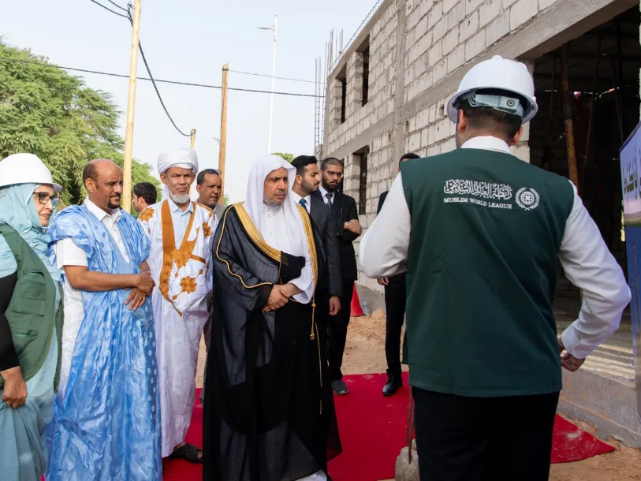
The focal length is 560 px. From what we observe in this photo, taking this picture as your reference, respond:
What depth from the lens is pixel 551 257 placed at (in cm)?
160

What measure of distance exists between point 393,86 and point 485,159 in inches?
290

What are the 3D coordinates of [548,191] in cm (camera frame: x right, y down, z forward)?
(65, -14, 158)

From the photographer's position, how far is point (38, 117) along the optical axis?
28.4m

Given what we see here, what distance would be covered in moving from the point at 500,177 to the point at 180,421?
2730 mm

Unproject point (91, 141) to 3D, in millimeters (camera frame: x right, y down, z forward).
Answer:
(-12577, -5428, 30877)

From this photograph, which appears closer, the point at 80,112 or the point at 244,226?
the point at 244,226

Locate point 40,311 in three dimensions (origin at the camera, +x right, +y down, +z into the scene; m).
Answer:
(-1.18, 0.30, 2.38)

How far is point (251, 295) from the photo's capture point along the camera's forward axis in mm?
2970

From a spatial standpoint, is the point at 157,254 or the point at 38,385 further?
the point at 157,254

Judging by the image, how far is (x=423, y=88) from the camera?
7.32 metres

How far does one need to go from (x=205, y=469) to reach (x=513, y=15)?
4531mm

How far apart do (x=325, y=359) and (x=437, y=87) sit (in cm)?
463

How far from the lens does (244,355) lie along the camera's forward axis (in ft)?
9.78

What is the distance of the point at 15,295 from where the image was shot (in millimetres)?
2300

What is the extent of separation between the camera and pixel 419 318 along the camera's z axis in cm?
164

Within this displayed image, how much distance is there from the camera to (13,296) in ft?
7.54

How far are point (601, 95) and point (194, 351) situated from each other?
9705mm

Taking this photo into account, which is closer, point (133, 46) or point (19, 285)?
point (19, 285)

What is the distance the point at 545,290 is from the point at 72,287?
2.12m

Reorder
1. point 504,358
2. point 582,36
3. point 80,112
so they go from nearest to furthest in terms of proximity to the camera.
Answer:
point 504,358, point 582,36, point 80,112

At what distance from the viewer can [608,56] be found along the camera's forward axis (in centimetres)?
706

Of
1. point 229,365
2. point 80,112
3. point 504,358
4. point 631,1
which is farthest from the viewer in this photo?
point 80,112
